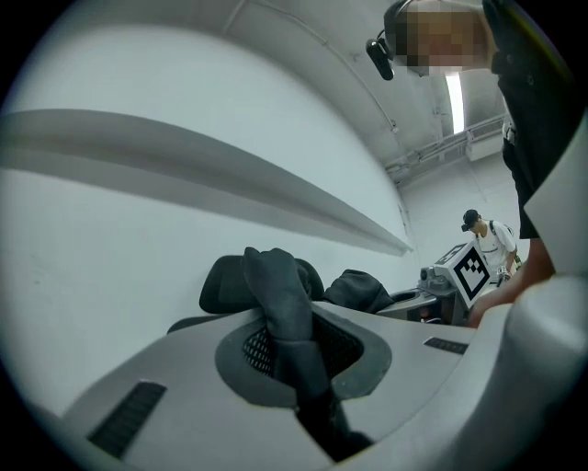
Q: Tell me how far into the scene the spot at 371,128 sits, measured from the camera. [cm] Format: JSON
A: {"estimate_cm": 162.5}
Q: Depth-wise, the spot at 339,316 or the spot at 322,210: which comes first? Format: JSON
A: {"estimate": "spot at 339,316"}
Q: What's the distance from my viewpoint to the spot at 402,202 in cm? Format: JSON
A: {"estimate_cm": 268.6}
Q: Estimate the camera's range to the spot at 272,207. [cm] Format: JSON
A: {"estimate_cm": 57.4}
Q: Where along the depth axis is the spot at 325,121, counting from the camera in cm? Format: JSON
A: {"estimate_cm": 93.0}
Q: How far is the spot at 264,212 from where the picture was taken in cm? Format: JSON
A: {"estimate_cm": 54.3}
